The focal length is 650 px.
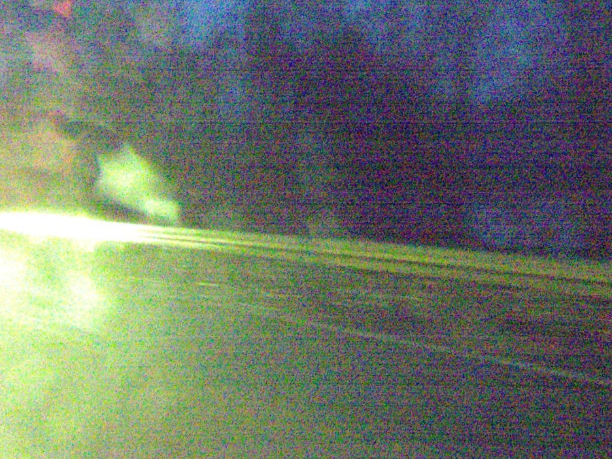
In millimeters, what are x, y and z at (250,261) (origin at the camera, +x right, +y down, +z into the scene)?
(-840, 458, 10247)

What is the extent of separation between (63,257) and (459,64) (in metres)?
28.1

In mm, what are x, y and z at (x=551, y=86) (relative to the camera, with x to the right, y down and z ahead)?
(11052, -6210, 28192)

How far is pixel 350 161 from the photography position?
45029 millimetres

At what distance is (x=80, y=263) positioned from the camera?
507 inches

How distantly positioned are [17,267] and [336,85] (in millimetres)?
36605

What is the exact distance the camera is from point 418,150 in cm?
3894

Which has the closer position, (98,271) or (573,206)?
(98,271)

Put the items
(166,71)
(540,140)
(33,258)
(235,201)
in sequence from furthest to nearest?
1. (166,71)
2. (235,201)
3. (540,140)
4. (33,258)

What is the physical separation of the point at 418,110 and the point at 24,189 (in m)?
51.5

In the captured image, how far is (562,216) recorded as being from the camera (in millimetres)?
27394

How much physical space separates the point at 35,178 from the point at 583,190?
65.1 meters

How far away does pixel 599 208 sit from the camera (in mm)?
27090

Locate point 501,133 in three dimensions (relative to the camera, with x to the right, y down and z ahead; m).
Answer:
(11.06, -5.28, 35.83)

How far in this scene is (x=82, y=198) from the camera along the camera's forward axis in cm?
7426

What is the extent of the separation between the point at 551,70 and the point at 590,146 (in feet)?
12.9

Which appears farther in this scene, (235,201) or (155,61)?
(155,61)

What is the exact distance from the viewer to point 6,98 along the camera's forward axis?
26.0 meters

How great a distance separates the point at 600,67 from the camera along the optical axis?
98.6 feet

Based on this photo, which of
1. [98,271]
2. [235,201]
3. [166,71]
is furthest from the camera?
[166,71]

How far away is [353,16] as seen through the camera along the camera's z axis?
2.05 m

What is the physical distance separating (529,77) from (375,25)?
94.9 feet

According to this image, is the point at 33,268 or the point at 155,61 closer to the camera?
the point at 33,268
